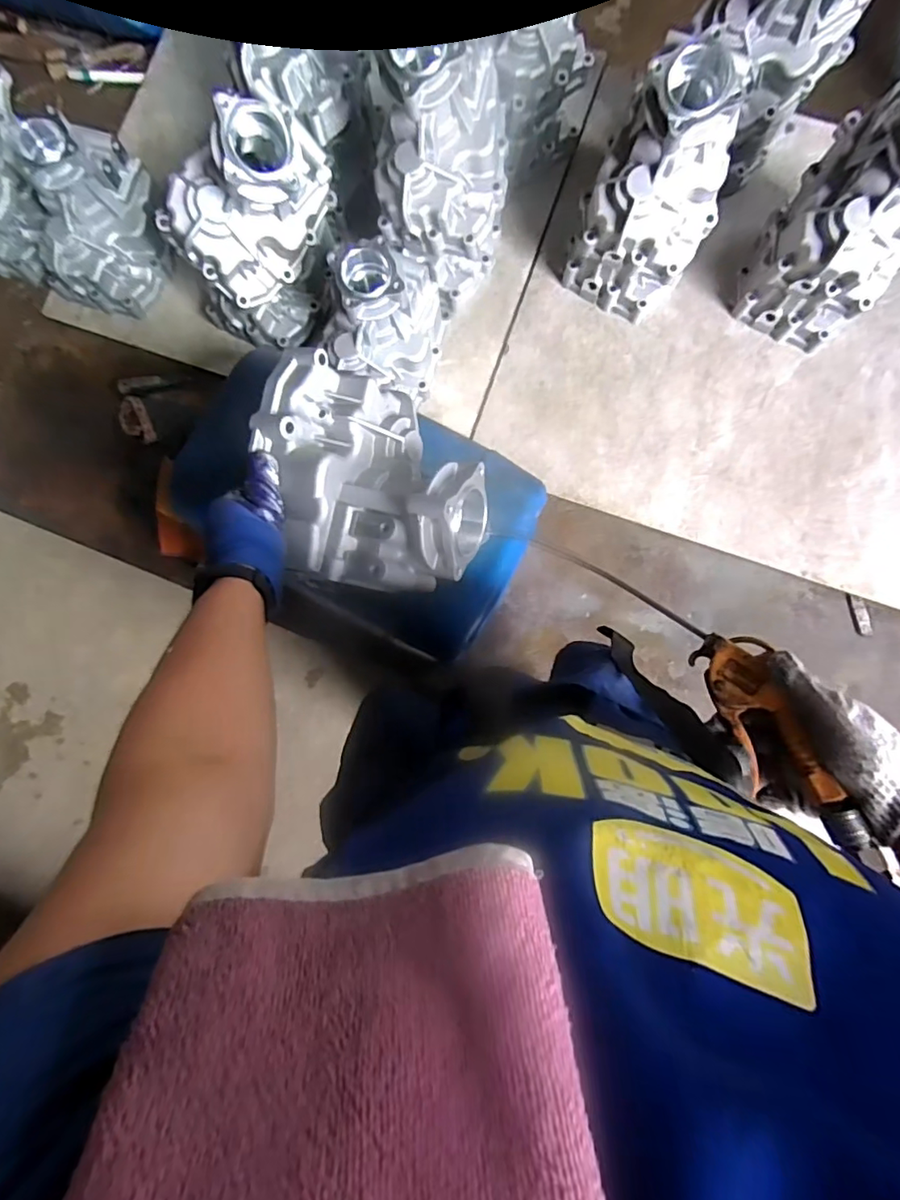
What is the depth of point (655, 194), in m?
0.71
